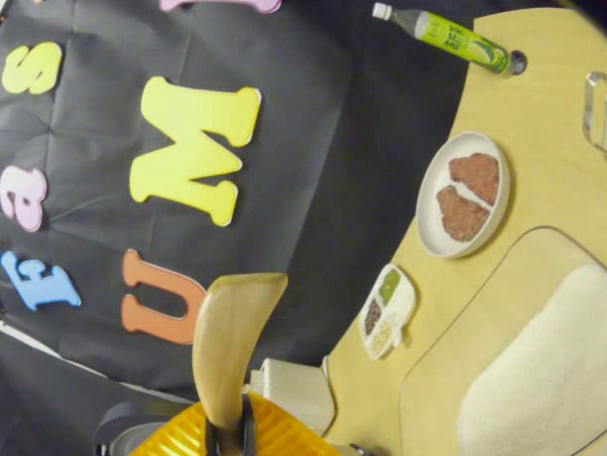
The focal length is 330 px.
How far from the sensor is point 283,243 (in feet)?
2.40

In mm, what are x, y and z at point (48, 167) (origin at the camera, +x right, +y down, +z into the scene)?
(-701, -230, 683)

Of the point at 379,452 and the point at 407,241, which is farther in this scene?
the point at 407,241

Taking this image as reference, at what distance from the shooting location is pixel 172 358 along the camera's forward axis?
2.854ft

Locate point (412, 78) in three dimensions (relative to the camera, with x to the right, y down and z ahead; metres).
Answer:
(0.248, -0.354, 0.581)

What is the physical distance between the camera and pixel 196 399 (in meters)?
0.90

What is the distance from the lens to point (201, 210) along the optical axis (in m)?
0.72

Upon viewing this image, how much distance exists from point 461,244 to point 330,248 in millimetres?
337

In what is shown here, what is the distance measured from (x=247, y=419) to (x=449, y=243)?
1.513 ft

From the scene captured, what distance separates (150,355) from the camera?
86.8cm

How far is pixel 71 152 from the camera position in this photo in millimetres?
675

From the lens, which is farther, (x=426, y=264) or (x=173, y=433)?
(x=426, y=264)

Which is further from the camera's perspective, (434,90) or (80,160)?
(80,160)

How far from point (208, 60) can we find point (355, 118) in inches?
13.28

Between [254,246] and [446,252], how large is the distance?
1.438 ft

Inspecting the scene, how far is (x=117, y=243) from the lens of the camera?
765 millimetres

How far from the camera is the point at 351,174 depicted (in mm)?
667
